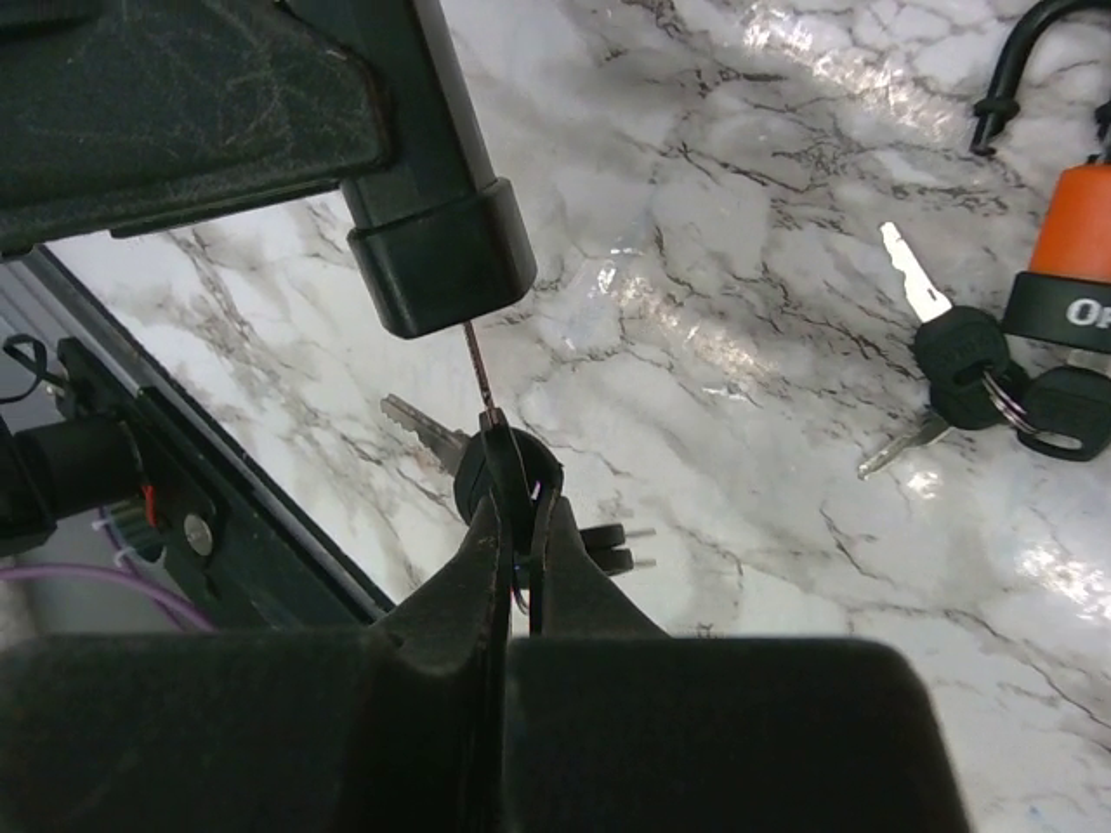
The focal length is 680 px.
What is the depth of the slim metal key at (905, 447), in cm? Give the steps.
True size ≈ 3.0 cm
Edge pixels: (866, 478), (943, 418)
Apparent size = sqrt((943 - 866)^2 + (478 - 418)^2) = 98 px
Distance from the camera = focal length * true size / apparent size = 680 * 3.0 / 98 = 20.8 cm
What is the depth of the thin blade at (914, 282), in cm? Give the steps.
True size ≈ 2.7 cm
Edge pixels: (883, 239), (938, 315)
Apparent size = sqrt((938 - 883)^2 + (315 - 239)^2) = 94 px
Distance from the camera = focal length * true size / apparent size = 680 * 2.7 / 94 = 19.5 cm
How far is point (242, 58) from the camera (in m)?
0.081
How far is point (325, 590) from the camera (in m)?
0.407
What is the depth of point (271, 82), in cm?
8.2
